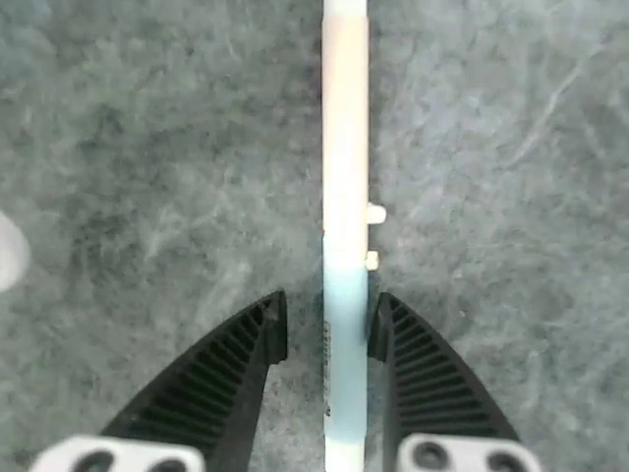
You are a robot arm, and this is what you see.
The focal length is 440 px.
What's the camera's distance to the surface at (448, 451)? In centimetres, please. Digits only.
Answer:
7.2
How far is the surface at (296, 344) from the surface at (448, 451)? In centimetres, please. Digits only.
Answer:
6.2
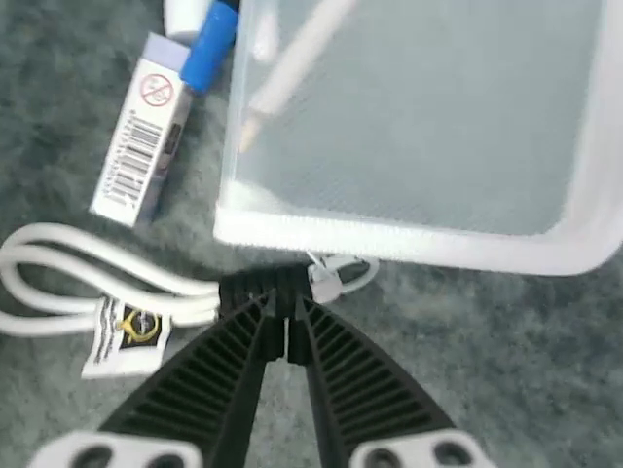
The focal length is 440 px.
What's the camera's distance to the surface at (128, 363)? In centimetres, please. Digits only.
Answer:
15.5
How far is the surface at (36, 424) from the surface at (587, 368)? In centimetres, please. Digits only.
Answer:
20.1
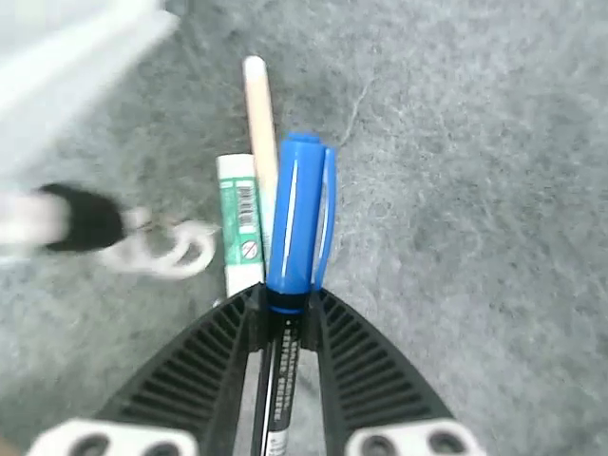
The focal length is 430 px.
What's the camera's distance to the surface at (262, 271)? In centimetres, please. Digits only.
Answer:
23.7
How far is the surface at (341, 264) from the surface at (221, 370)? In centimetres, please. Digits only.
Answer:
15.4
